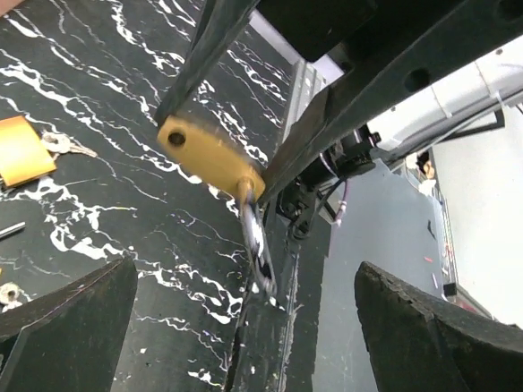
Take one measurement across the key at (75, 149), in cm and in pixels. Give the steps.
True size ≈ 5.1 cm
Opposite edges: (43, 143), (96, 153)
Size in the image = √((96 − 43)² + (153 − 143)²) = 54 px
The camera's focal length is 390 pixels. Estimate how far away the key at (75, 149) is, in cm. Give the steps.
Distance = focal length × true size ÷ size in the image = 390 × 5.1 ÷ 54 = 36.8 cm
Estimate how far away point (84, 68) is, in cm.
42.3
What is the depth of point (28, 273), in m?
0.314
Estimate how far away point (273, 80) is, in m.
0.677
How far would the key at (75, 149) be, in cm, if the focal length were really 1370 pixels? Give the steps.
Distance = focal length × true size ÷ size in the image = 1370 × 5.1 ÷ 54 = 129.4 cm
